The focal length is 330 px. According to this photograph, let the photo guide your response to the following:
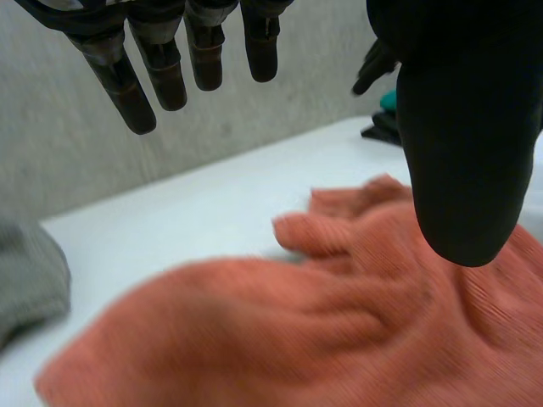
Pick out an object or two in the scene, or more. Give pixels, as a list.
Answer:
- orange towel [339, 315]

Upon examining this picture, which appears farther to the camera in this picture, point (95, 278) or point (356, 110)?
point (356, 110)

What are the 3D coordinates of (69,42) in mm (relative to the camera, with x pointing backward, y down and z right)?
(-600, -298, -370)

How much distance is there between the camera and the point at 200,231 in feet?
1.561

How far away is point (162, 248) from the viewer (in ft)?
1.467

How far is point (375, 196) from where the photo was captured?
44.7cm

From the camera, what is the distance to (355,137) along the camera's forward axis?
0.796 m

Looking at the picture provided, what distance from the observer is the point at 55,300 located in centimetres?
33.8

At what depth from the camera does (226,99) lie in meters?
0.793

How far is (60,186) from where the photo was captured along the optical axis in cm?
65.5

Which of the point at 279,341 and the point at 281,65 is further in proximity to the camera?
the point at 281,65

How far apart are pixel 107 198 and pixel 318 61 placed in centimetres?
64.2

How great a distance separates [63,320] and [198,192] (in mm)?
332

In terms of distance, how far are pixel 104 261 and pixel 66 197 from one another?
30.7cm

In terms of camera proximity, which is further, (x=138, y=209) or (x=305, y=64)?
(x=305, y=64)

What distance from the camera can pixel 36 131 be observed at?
0.610 m

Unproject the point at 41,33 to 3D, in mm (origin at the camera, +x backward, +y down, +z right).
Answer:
(-577, -302, -404)

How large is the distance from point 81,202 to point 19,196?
102mm
